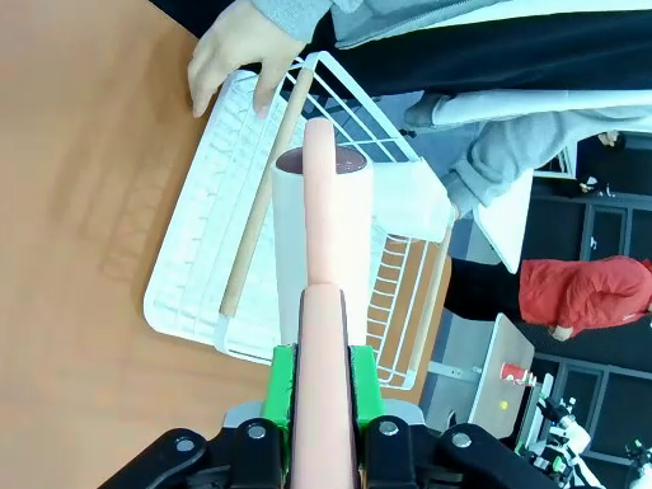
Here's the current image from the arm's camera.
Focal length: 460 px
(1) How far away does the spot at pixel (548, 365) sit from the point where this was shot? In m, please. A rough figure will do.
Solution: 4.15
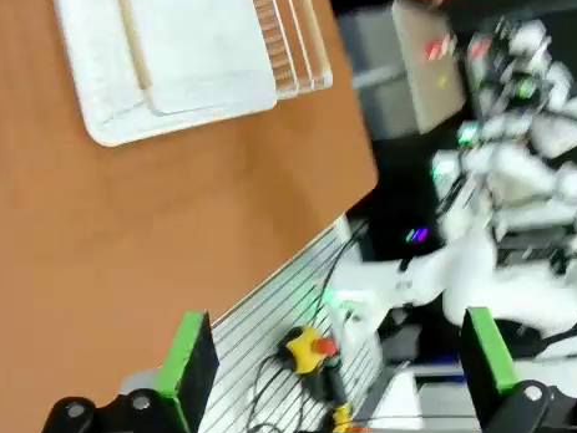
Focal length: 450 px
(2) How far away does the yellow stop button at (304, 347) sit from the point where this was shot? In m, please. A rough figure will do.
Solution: 0.90
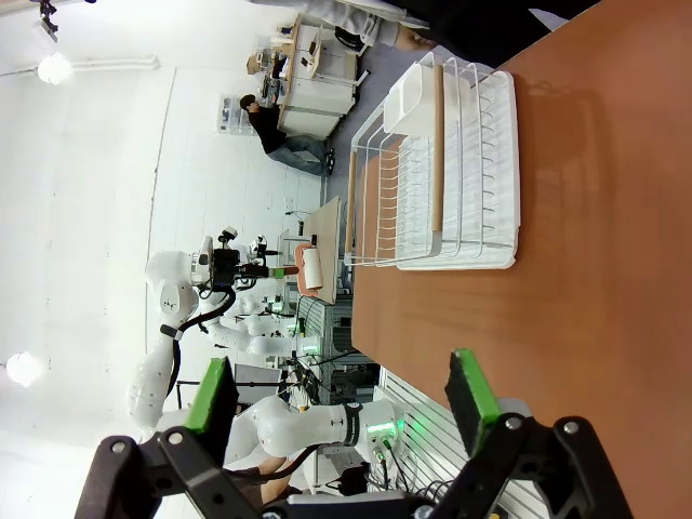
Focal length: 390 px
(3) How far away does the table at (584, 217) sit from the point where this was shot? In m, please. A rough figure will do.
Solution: 0.41
